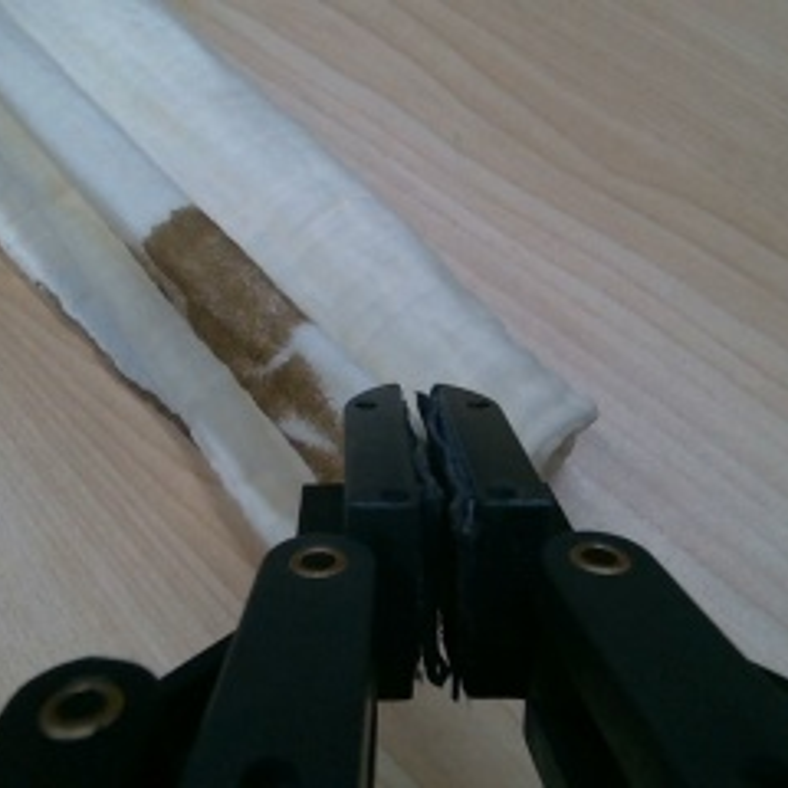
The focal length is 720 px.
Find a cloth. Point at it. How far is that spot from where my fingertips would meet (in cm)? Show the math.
Where the fingertips would meet: at (413, 435), depth: about 11.2 cm
Cloth: at (146, 261), depth: about 16.9 cm
Ahead = object depth - fingertip depth = 16.9 - 11.2 = 5.7 cm
Right of the fingertips: about -5.9 cm
Down from the fingertips: about -3.8 cm
Straight-line distance = sqrt(ahead^2 + right^2 + down^2) = sqrt(5.7^2 + (-5.9)^2 + (-3.8)^2) = 9.0 cm
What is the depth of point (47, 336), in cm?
16.7
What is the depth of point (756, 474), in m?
0.145
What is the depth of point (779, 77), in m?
0.196
